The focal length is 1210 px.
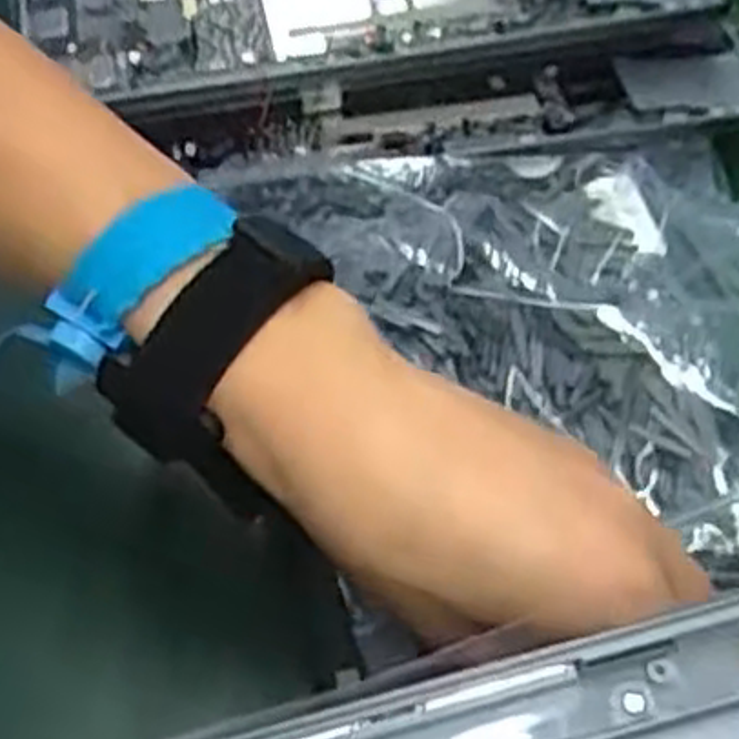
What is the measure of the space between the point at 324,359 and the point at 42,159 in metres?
0.085

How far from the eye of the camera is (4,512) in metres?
0.401

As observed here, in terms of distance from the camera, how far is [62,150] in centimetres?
29.4

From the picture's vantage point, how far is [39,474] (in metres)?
0.397

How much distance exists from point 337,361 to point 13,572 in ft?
0.582

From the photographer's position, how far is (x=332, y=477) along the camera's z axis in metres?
0.280

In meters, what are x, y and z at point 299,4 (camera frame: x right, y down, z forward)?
(-0.026, -0.133, 0.438)

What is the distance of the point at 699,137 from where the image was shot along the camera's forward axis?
45.6 cm

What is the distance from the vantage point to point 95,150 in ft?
0.981

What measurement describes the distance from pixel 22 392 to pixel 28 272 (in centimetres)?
9.0

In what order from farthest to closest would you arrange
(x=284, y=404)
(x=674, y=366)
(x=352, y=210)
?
(x=352, y=210) → (x=674, y=366) → (x=284, y=404)

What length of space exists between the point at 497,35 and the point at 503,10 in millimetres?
15

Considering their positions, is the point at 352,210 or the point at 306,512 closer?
the point at 306,512

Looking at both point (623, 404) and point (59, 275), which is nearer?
point (59, 275)

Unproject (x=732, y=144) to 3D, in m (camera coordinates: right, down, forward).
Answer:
(0.135, -0.084, 0.458)

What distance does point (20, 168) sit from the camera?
289 mm

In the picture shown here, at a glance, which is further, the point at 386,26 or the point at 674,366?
the point at 386,26

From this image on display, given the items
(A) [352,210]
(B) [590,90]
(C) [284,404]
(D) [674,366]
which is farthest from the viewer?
(B) [590,90]

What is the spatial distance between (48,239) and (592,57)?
23.8 cm

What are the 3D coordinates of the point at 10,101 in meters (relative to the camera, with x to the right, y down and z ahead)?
(-0.088, -0.066, 0.290)

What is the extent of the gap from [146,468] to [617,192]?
0.633 feet

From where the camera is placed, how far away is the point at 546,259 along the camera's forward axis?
422 millimetres

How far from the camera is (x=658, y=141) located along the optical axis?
452 mm
